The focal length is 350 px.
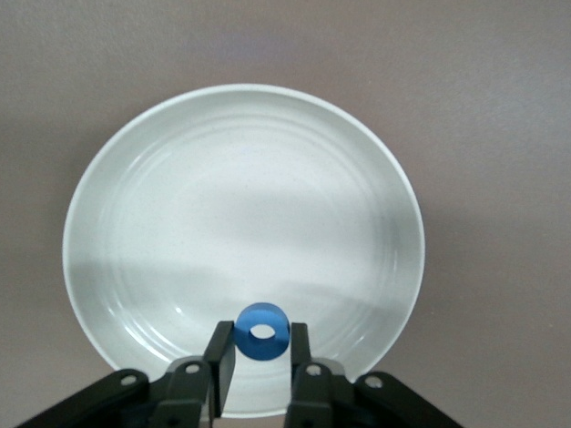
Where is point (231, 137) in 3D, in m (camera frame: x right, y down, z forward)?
(-0.029, -0.042, 0.191)

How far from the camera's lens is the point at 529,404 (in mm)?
269

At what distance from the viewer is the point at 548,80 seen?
20.7 cm

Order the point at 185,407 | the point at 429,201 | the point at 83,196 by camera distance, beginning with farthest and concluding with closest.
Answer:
the point at 429,201 → the point at 83,196 → the point at 185,407

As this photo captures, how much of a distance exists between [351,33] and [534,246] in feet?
0.601

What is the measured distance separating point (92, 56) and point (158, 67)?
3.4 cm

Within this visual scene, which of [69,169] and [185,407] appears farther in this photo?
[69,169]

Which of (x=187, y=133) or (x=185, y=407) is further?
(x=187, y=133)

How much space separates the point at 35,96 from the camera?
0.186m

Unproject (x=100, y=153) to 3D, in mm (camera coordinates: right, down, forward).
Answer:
(-89, -29, 170)

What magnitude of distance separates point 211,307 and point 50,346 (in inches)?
4.26

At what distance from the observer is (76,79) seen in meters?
0.186

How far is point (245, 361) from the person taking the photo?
0.232 meters

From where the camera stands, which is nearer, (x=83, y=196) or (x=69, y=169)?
(x=83, y=196)

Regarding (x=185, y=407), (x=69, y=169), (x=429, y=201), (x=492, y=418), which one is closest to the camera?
(x=185, y=407)

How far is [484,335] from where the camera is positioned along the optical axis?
0.249 m

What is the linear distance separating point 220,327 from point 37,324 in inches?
5.80

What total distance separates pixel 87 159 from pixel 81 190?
3.1 centimetres

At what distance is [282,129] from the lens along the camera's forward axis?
0.191 meters

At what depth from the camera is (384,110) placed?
0.203 meters

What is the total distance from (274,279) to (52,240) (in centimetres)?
13.4

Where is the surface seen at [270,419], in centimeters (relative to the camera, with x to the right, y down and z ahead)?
(-1.1, 14.9, 25.2)

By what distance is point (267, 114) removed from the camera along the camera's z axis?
7.24 inches
